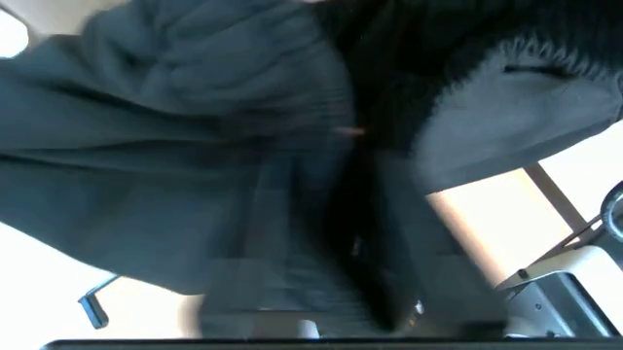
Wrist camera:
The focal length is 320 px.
<question>Along the viewing direction, how far away is the surface at (x=482, y=192)?</question>
<answer>1418 mm</answer>
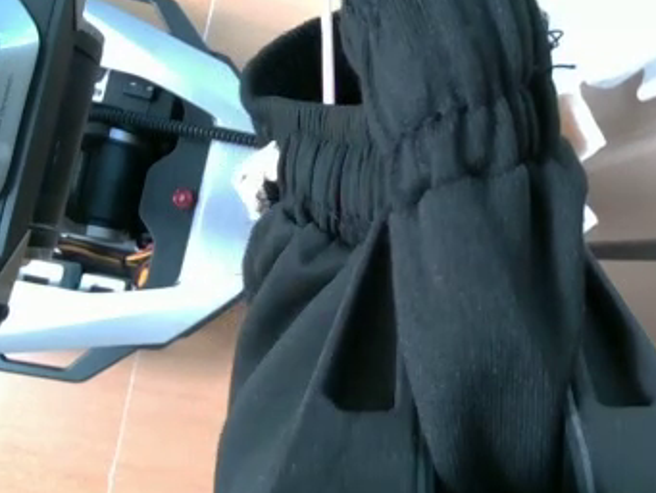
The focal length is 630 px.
<question>Along the viewing direction, how far away is the surface at (x=147, y=185)?</question>
<answer>1039 mm</answer>
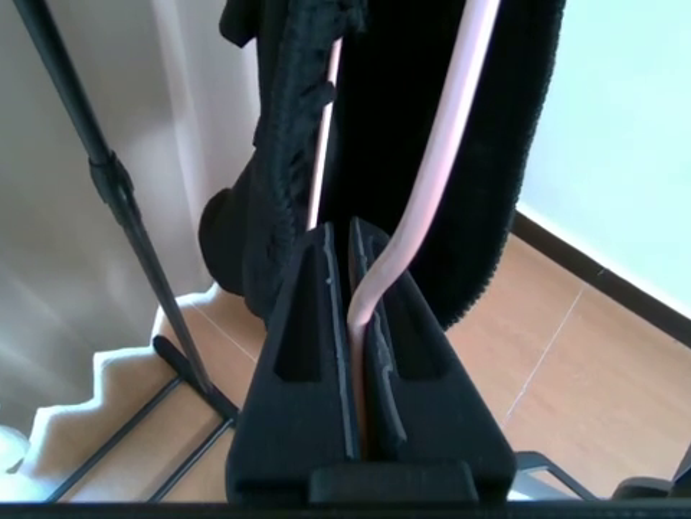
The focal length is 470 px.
<question>Along the viewing direction, how far away is the surface at (x=498, y=299)?</question>
<answer>1497 mm</answer>
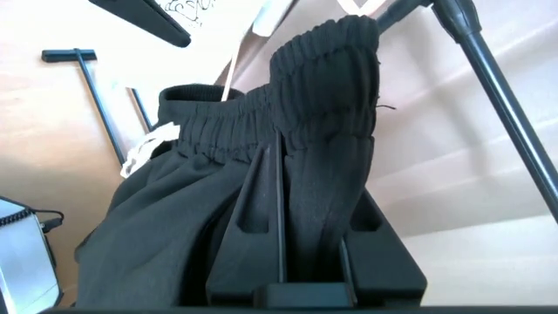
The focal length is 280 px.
<question>Along the viewing direction, how far away is the surface at (x=93, y=149)?</question>
<answer>1121 mm</answer>
